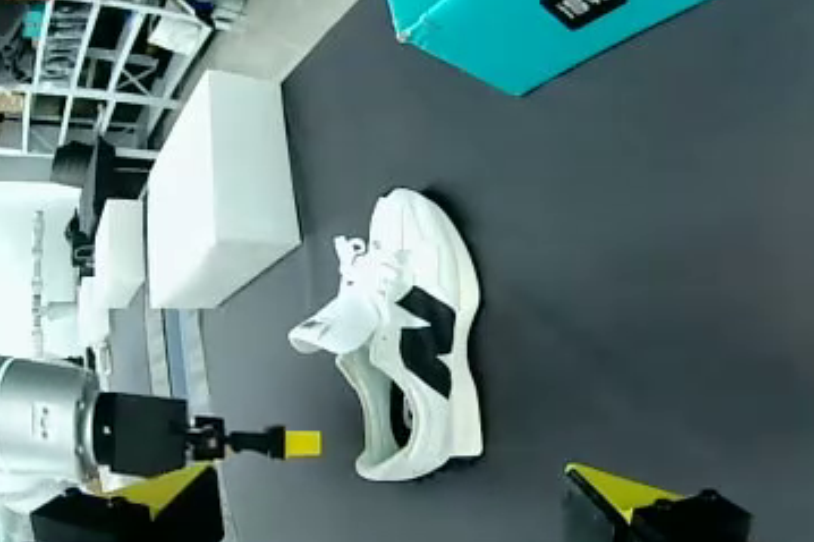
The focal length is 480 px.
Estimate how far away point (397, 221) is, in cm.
47.2
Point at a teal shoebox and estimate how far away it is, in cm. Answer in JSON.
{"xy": [472, 23], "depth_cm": 30.7}
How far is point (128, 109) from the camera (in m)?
4.204
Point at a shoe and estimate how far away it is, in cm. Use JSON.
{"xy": [395, 325], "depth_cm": 42.9}
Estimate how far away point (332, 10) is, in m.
1.976
